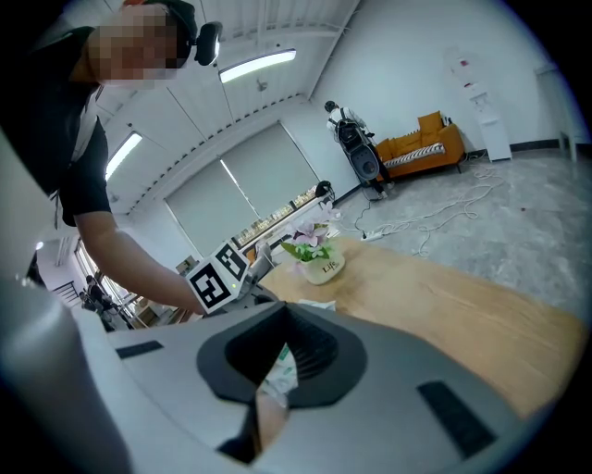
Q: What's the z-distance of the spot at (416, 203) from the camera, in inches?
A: I'd estimate 48.4 in.
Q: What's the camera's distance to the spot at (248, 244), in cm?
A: 343.8 cm or so.
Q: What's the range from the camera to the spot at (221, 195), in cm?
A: Around 317.8 cm.
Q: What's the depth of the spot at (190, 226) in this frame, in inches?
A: The spot at (190, 226) sits about 123.3 in away.
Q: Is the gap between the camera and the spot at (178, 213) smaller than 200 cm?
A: no
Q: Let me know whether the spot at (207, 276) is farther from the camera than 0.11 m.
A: yes
